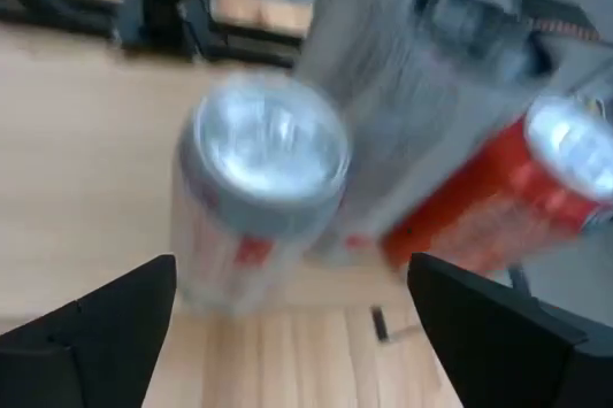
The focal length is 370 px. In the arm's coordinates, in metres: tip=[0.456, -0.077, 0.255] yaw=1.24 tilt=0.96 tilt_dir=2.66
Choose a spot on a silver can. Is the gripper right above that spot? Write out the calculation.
Silver can: pixel (254, 191)
Where the gripper would land: (209, 386)
Error right in the image ≈ -0.013 m, ignoring height (the point only appears right of the landing spot because of the viewpoint)
Error up in the image ≈ 0.026 m
Image right, in the arm's axes = (cos(yaw), sin(yaw)) = (cos(1.24), sin(1.24)) = (0.325, 0.946)
Image up, in the arm's axes = (-sin(yaw), cos(yaw)) = (-0.946, 0.325)
Move = error right × image right + error up × image up = -0.013 × (0.325, 0.946) + 0.026 × (-0.946, 0.325) = (-0.029, -0.004) m
Goal = tip + move = (0.456, -0.077) + (-0.029, -0.004) = (0.427, -0.081) m
Distance to move = √((-0.029)² + (-0.004)²) = 0.029 m
Lined up (within 0.02 m)? 0.029 ≥ 0.02, so no
